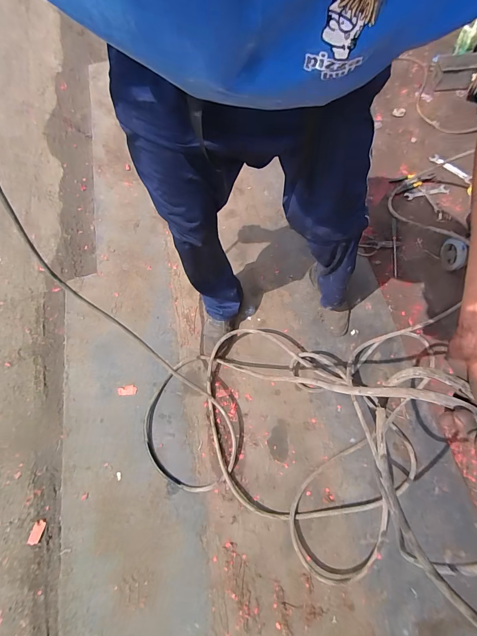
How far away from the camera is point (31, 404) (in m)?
1.165

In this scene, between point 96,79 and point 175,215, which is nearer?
point 175,215

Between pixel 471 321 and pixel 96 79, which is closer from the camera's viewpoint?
pixel 471 321

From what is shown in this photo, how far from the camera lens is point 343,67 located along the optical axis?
0.207 meters

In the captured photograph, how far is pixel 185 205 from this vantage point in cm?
64.5

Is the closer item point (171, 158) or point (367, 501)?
point (171, 158)

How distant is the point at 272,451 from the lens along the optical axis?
1.001 metres

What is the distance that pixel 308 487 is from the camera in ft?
3.139

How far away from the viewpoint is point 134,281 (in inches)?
50.26

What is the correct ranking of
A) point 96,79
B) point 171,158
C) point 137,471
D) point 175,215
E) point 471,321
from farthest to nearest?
point 96,79 → point 137,471 → point 175,215 → point 171,158 → point 471,321

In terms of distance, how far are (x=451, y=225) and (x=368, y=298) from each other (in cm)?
49.4

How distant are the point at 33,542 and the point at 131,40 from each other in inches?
53.65

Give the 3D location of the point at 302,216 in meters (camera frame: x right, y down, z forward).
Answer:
(0.139, -0.221, 0.678)

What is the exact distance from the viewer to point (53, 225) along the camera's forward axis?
4.643ft

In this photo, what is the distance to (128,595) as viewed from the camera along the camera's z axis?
921 millimetres

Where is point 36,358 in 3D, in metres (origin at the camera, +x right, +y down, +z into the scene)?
(-0.790, 0.161, 1.219)

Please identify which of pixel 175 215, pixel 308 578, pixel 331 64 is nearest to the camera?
pixel 331 64

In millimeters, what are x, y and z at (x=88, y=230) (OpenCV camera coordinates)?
(-674, -392, 1397)

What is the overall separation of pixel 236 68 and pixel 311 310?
3.235ft

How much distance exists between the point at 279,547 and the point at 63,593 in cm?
67.0

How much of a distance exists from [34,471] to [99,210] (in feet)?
3.573

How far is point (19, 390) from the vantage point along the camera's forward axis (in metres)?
1.189

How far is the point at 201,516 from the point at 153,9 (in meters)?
1.123
